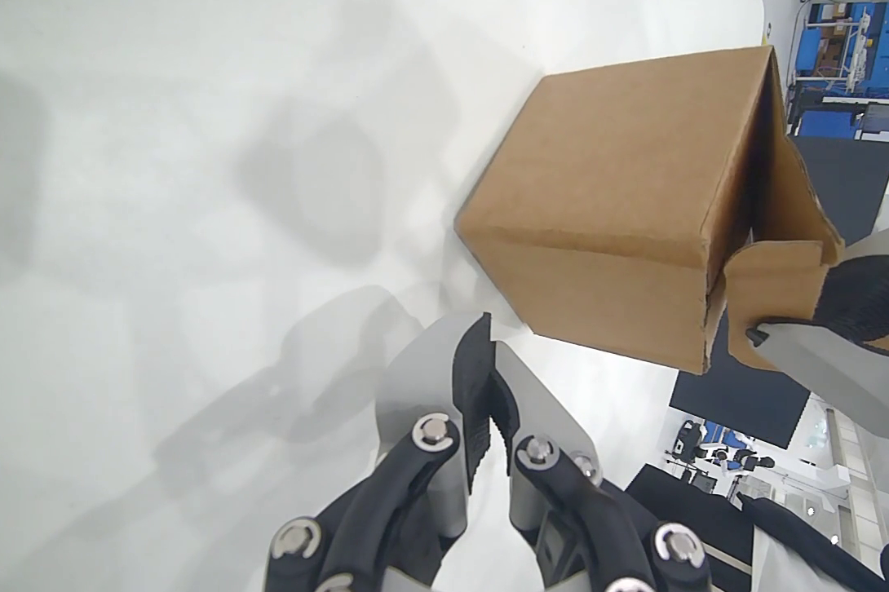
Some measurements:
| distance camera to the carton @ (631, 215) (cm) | 10.6 |
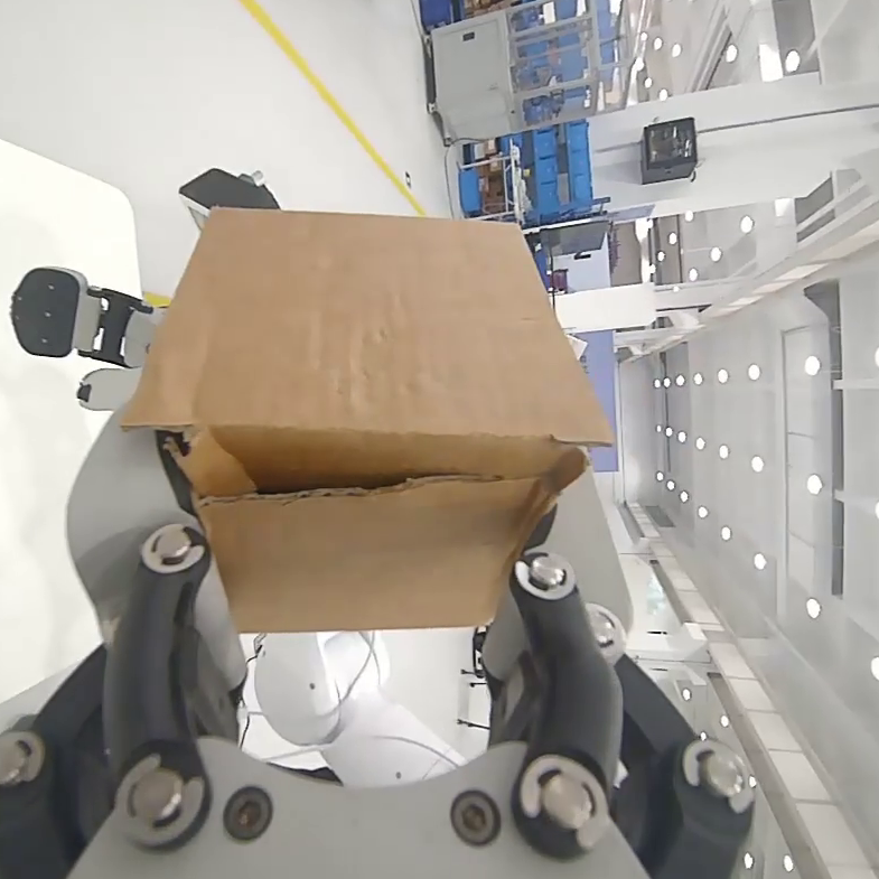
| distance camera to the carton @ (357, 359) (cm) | 10.3 |
